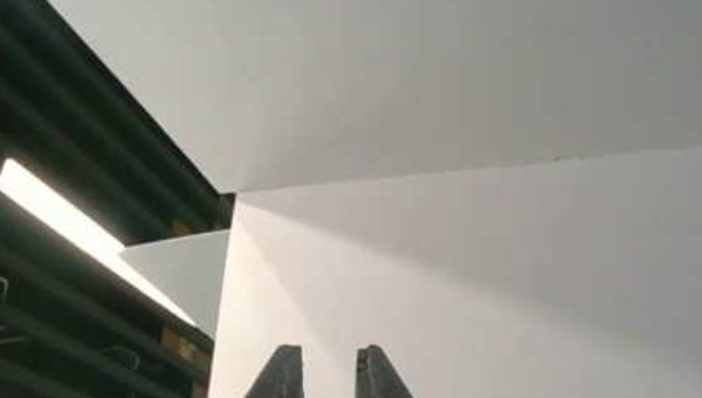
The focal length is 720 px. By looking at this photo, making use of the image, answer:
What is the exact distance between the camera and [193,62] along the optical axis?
78.3 centimetres

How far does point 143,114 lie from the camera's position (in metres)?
2.78

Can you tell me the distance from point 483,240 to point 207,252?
0.45 meters

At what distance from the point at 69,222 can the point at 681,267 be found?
2044 millimetres

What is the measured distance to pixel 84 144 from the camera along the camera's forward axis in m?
2.47

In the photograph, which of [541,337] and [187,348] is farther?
[187,348]

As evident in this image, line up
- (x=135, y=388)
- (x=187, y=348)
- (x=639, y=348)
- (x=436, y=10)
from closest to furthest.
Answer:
(x=436, y=10) → (x=639, y=348) → (x=135, y=388) → (x=187, y=348)

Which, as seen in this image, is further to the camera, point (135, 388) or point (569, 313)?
point (135, 388)

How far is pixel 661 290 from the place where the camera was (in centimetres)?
75.8

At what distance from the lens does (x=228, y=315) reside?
923 mm

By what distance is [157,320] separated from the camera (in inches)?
109.10

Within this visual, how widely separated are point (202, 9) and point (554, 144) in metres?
0.42

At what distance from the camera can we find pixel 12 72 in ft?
7.27

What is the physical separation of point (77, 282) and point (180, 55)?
5.992 feet

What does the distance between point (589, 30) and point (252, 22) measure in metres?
0.32

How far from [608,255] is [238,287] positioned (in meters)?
0.46

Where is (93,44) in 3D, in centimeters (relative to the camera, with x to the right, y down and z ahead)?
(-27.0, -16.1, 77.0)

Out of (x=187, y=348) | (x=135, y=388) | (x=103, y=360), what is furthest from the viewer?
(x=187, y=348)

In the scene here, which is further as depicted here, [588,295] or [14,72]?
[14,72]

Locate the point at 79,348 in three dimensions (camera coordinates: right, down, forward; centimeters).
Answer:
(-89.7, 49.3, 232.1)

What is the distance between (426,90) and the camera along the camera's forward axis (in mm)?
784

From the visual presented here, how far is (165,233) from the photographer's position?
290.1 cm

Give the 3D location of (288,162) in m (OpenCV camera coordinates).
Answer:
(-0.081, -0.045, 0.935)
